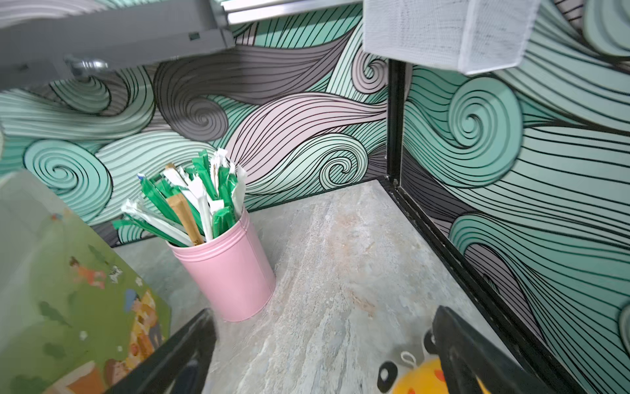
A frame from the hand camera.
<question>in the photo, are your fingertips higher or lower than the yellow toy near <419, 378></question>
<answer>higher</answer>
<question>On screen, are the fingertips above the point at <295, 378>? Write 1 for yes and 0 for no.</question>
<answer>1</answer>
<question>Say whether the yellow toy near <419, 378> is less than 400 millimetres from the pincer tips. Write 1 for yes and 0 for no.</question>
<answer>1</answer>
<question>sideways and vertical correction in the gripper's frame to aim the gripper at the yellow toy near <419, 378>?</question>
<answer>right by 89 millimetres; down by 146 millimetres</answer>
